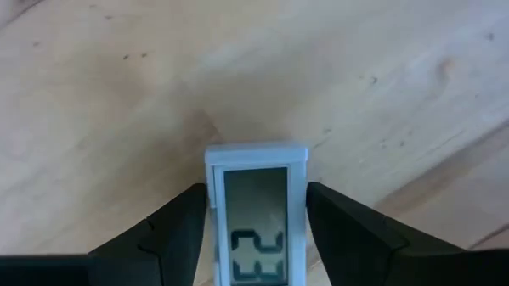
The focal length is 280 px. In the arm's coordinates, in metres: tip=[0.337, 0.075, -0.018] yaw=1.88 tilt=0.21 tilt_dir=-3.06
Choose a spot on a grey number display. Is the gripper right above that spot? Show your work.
Grey number display: pixel (257, 215)
Going straight down, the gripper lands at: (262, 197)
Error right in the picture ≈ -0.003 m
Error up in the picture ≈ -0.001 m
Picture right, in the arm's axes = (cos(yaw), sin(yaw)) = (cos(1.88), sin(1.88)) = (-0.304, 0.953)
Picture up, in the arm's axes = (-sin(yaw), cos(yaw)) = (-0.953, -0.304)
Move = error right × picture right + error up × picture up = -0.003 × (-0.304, 0.953) + (-0.001) × (-0.953, -0.304) = (0.002, -0.003) m
New position = tip + move = (0.337, 0.075) + (0.002, -0.003) = (0.339, 0.072) m
Distance to move = √(0.002² + (-0.003)²) = 0.004 m
Lined up (within 0.02 m)? 0.004 < 0.02, so yes
